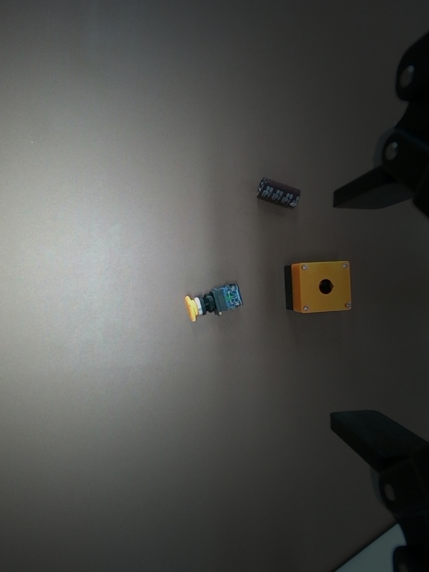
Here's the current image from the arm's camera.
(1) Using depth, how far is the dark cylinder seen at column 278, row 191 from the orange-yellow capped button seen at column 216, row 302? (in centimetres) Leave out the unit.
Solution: 19.2
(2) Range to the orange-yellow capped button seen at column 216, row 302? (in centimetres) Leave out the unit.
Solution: 50.5
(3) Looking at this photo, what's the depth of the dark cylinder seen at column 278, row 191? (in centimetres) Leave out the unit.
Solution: 52.2
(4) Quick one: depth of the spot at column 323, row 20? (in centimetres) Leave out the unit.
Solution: 56.4
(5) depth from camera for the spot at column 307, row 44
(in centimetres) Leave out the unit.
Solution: 55.9
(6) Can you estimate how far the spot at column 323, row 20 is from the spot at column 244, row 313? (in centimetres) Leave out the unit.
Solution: 50.0
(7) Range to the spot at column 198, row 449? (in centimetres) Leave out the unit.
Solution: 52.8
